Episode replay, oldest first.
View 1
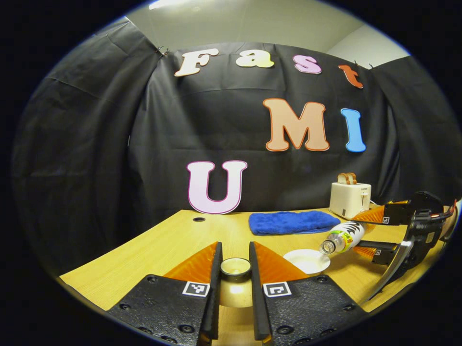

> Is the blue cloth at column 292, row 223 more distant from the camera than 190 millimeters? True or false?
true
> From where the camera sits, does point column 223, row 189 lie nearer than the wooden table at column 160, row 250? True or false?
false
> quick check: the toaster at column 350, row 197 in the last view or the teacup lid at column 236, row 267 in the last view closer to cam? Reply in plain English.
When the toaster at column 350, row 197 in the last view and the teacup lid at column 236, row 267 in the last view are compared by distance to the camera, the closer is the teacup lid.
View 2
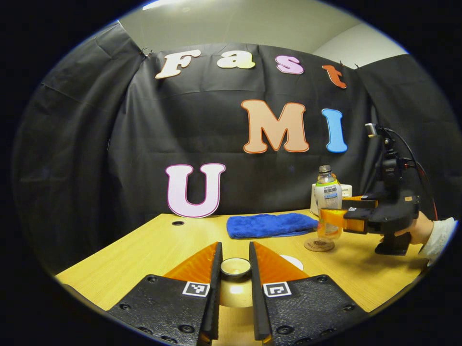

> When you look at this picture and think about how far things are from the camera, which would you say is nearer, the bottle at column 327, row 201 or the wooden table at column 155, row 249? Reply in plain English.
Of the wooden table at column 155, row 249 and the bottle at column 327, row 201, the one nearer the lens is the bottle.
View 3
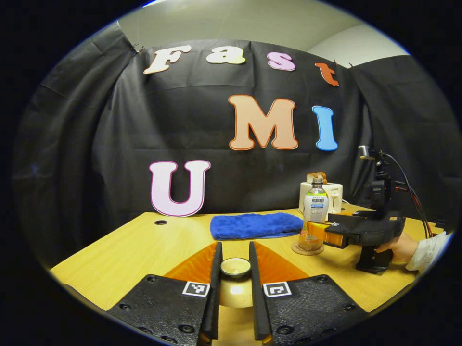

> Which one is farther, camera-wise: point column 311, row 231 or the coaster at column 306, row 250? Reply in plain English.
Between point column 311, row 231 and the coaster at column 306, row 250, the greater distance from the camera belongs to the coaster at column 306, row 250.
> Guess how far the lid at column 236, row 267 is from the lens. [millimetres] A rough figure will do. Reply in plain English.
Seen from the camera, the lid at column 236, row 267 lies at a depth of 92 millimeters.
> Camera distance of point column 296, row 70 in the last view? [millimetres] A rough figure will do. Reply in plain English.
Relative to the camera, point column 296, row 70 in the last view sits at a depth of 737 millimeters.
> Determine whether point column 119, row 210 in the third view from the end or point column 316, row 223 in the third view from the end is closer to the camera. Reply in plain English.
Comparing point column 119, row 210 in the third view from the end with point column 316, row 223 in the third view from the end, the nearer to the camera is point column 316, row 223 in the third view from the end.
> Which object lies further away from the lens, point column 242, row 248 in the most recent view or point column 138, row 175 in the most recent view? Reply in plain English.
As for point column 242, row 248 in the most recent view and point column 138, row 175 in the most recent view, the farther away is point column 138, row 175 in the most recent view.
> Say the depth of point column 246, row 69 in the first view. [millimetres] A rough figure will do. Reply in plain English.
The distance between the lens and point column 246, row 69 in the first view is 748 millimeters.
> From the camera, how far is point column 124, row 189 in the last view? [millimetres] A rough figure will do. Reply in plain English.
Point column 124, row 189 in the last view appears at a camera distance of 619 millimeters.
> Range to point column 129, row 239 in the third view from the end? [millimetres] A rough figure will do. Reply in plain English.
By my estimate, point column 129, row 239 in the third view from the end is 555 millimeters from the camera.
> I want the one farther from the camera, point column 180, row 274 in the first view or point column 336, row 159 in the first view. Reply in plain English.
Of point column 180, row 274 in the first view and point column 336, row 159 in the first view, the more remote from the camera is point column 336, row 159 in the first view.
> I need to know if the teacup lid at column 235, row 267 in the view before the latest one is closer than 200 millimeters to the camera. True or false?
true
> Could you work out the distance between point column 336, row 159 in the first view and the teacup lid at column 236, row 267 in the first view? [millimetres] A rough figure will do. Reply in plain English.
The vector from point column 336, row 159 in the first view to the teacup lid at column 236, row 267 in the first view has a length of 823 millimeters.
